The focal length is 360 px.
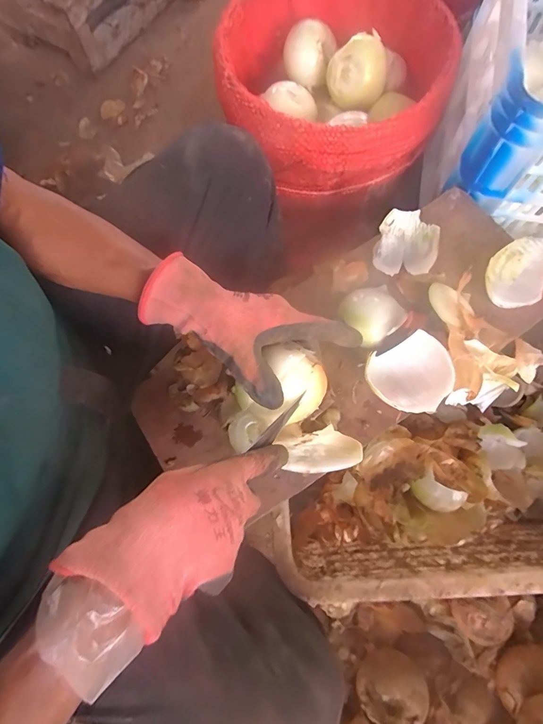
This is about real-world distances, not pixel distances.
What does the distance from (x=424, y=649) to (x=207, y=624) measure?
0.415 m

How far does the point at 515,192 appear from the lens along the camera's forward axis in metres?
0.447

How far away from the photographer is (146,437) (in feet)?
1.299

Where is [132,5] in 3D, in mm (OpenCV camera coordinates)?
(-380, -979, 998)

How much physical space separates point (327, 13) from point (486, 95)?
0.297m

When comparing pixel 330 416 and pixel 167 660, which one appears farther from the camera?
pixel 330 416

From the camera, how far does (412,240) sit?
1.464ft

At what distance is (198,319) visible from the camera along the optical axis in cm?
31.9

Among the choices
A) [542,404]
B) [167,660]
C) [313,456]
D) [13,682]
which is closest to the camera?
[13,682]

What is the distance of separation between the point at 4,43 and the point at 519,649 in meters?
1.836

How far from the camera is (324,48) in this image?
528 mm

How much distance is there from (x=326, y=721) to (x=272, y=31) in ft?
2.727

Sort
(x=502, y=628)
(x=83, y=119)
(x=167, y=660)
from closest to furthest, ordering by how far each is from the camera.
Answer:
(x=167, y=660)
(x=502, y=628)
(x=83, y=119)

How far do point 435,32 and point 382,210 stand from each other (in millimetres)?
229

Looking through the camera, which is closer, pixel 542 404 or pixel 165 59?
pixel 542 404

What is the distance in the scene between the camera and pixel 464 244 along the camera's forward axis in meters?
0.449

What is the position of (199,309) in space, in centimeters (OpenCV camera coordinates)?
(-6.3, -4.6, 31.7)

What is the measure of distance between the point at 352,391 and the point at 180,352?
0.202m

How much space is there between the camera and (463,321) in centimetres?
39.0

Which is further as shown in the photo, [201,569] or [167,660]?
[167,660]

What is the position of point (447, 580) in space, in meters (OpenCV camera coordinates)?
(0.173, 0.214, 0.357)

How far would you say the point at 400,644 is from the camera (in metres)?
0.535

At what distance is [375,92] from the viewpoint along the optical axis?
0.504 metres
